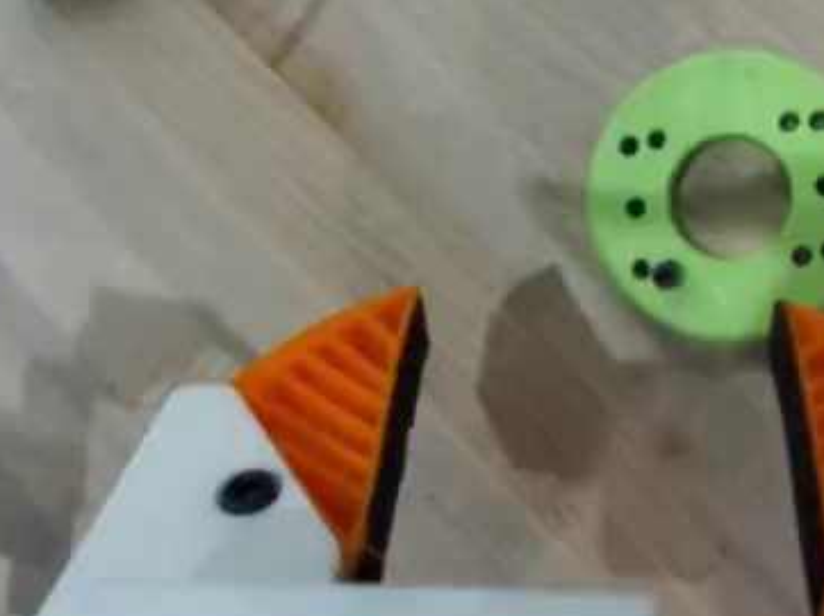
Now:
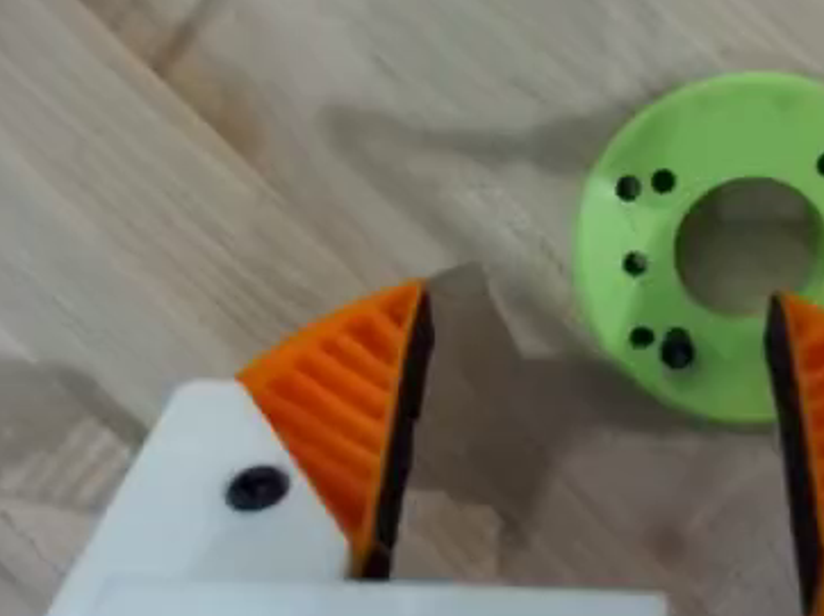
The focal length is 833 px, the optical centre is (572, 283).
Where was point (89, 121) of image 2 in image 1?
[220, 108]
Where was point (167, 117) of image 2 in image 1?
[278, 102]
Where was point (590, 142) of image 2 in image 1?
[605, 110]
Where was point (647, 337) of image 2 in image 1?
[645, 267]
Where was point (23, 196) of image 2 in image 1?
[169, 167]
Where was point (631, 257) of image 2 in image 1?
[632, 202]
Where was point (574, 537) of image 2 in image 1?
[593, 437]
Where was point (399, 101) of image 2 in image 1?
[455, 83]
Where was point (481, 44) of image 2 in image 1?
[519, 36]
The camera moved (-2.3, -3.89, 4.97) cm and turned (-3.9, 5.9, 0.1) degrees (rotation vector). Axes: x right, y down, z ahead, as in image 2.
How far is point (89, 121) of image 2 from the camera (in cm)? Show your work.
In image 1: (220, 108)
Lens distortion: small
With the camera's turn undone = (220, 108) rotated by (3.9, -5.9, -0.1) degrees = (106, 38)
Shift in y = 38 − 121 = -83 px
Pixels from centre = 38 − 283 = -245 px
Depth = (focal length × move down − pixels from centre × move ahead) / shift = (833 × (-3.89) − (-245) × 4.97) / (-83) = (-3240.37 − (-1217.65)) / (-83) = -2022.72 / (-83) = 24.4 cm
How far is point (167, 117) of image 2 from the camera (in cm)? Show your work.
In image 1: (278, 102)
Lens distortion: small
With the camera's turn undone = (278, 102) rotated by (3.9, -5.9, -0.1) degrees = (171, 33)
Shift in y = 33 − 117 = -84 px
Pixels from centre = 33 − 283 = -250 px
Depth = (focal length × move down − pixels from centre × move ahead) / shift = (833 × (-3.89) − (-250) × 4.97) / (-84) = (-3240.37 − (-1242.5)) / (-84) = -1997.87 / (-84) = 23.8 cm
